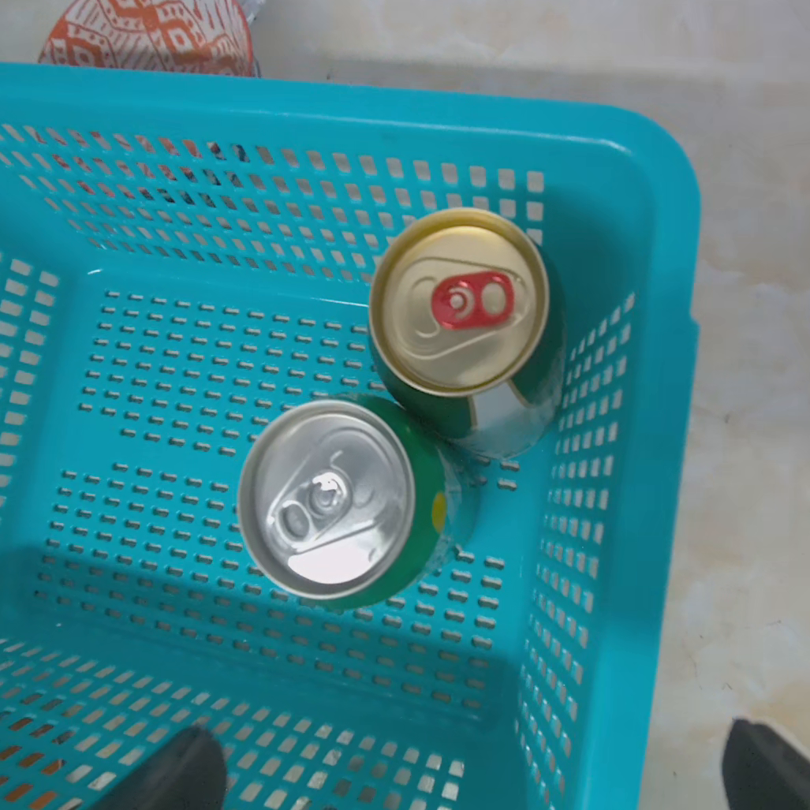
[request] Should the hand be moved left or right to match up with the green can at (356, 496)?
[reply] Left
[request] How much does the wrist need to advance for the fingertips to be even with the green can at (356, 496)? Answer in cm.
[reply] 6.7 centimeters
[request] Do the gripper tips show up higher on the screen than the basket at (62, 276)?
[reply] No
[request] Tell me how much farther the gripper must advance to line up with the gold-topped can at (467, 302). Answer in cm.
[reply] 9.3 centimeters
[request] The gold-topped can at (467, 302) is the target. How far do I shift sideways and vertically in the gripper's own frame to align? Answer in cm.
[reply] Left: 0.4 centimeters; up: 4.9 centimeters
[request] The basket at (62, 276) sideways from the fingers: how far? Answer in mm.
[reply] Left: 230 millimeters
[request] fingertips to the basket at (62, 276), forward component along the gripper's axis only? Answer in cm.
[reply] 23.2 centimeters
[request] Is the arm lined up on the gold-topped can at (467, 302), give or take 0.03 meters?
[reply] No
